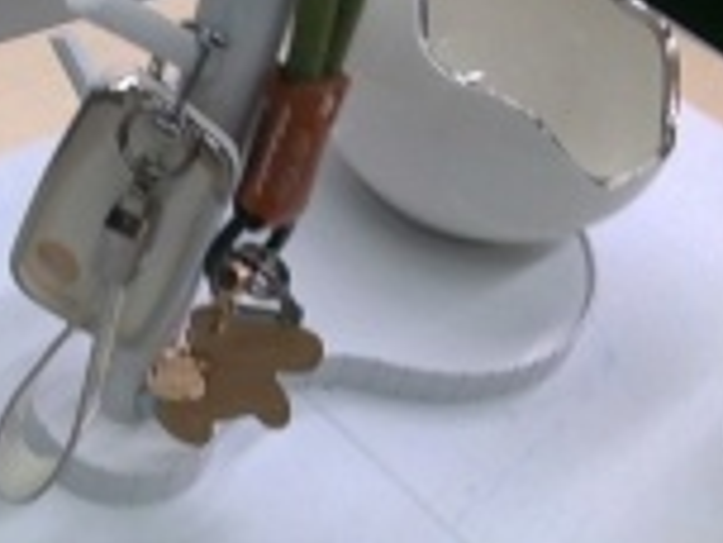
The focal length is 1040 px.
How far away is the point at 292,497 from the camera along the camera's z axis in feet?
1.015

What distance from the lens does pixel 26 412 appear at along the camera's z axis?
28.9 centimetres

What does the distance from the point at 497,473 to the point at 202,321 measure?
129 millimetres

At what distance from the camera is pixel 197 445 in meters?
0.293

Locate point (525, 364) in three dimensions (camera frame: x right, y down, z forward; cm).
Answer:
(5.3, 3.1, 36.5)

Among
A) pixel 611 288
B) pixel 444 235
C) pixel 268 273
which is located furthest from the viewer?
pixel 611 288

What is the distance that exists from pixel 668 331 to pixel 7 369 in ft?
0.833

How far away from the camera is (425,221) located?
38.0 centimetres

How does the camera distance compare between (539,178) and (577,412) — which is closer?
(539,178)

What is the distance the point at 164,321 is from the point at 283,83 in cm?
7.3

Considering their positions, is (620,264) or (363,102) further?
(620,264)

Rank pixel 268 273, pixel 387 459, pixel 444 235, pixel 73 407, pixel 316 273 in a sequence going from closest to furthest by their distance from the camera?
pixel 268 273, pixel 73 407, pixel 387 459, pixel 316 273, pixel 444 235

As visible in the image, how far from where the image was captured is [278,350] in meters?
0.266

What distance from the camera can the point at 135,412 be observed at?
285 mm

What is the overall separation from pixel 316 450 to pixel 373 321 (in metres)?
0.051

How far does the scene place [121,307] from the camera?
0.249 m

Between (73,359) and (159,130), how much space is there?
11.3 centimetres

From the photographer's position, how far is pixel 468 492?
33.4 centimetres

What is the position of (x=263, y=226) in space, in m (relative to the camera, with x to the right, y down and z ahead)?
(-0.023, -0.010, 0.233)

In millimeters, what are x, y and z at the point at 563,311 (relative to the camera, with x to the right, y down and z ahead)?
(70, 14, 392)

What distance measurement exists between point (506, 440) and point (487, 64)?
0.509 ft

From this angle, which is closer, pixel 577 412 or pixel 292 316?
pixel 292 316

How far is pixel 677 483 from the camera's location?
0.368 m
